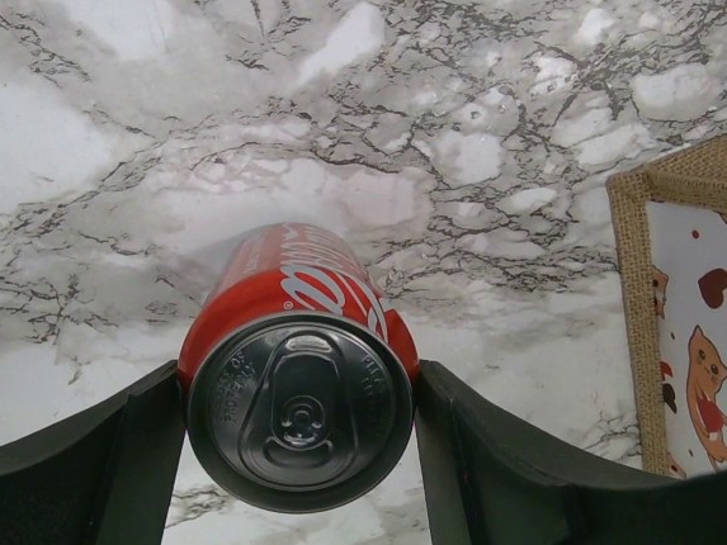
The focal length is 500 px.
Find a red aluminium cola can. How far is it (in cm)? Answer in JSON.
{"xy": [300, 364], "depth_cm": 11.9}
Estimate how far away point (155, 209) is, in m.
0.213
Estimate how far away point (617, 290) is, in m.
0.239
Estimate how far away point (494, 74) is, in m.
0.206
